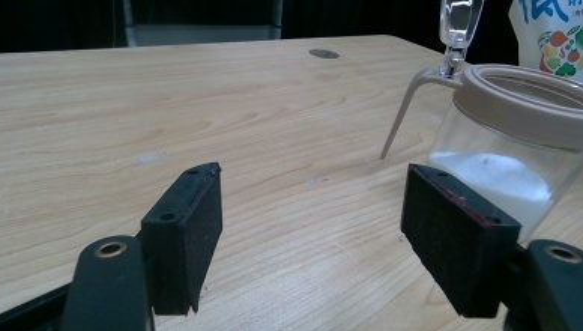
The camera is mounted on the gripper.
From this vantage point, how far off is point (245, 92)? Its depth is about 35.9cm.
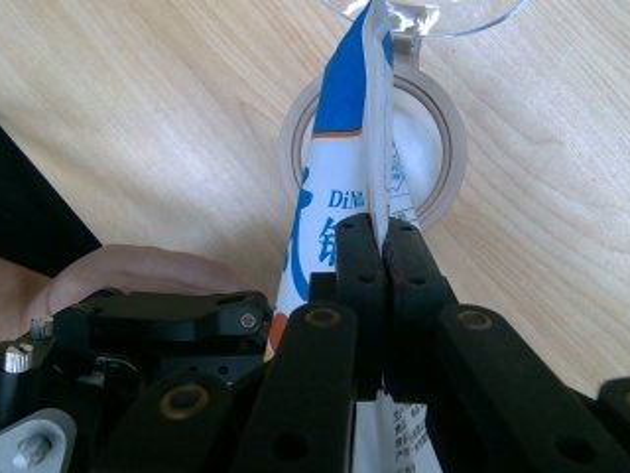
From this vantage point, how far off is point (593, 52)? Its depth is about 23.9cm.
